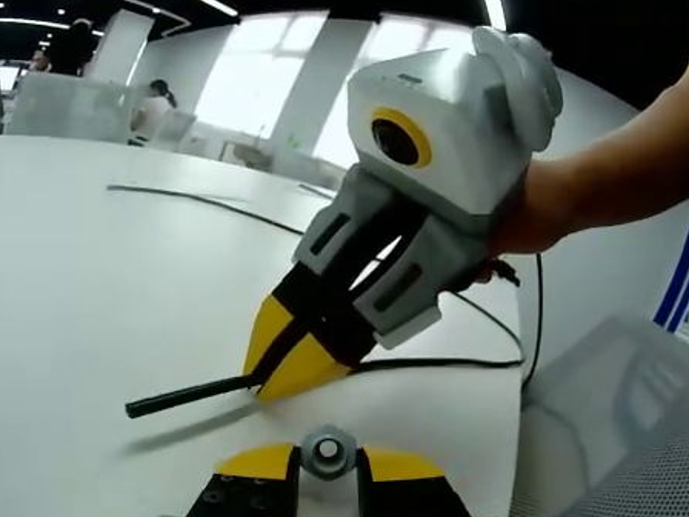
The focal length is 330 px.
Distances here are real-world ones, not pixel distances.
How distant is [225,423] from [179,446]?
28 mm

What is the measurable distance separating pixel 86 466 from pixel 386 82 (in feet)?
0.589

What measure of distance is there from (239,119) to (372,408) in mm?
4284

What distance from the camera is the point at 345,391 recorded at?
19.9 cm

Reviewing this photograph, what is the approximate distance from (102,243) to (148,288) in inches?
3.41

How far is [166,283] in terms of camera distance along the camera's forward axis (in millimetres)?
227

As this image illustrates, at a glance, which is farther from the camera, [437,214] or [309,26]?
[309,26]

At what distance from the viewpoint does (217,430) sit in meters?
0.127

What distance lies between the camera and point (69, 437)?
8.0 centimetres

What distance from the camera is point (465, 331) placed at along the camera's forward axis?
0.431 m

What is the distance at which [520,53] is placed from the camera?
0.085 meters

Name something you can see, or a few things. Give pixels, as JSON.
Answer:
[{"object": "cable gland", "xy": [326, 450]}]

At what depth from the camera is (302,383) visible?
0.455ft

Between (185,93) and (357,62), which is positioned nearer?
(357,62)

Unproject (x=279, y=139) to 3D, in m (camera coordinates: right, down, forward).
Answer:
(-0.710, -1.352, 3.437)

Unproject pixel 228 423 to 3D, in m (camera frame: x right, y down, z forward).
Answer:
(-0.055, 0.078, 0.134)

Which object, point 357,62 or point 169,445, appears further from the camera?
point 357,62

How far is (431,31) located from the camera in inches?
101.42
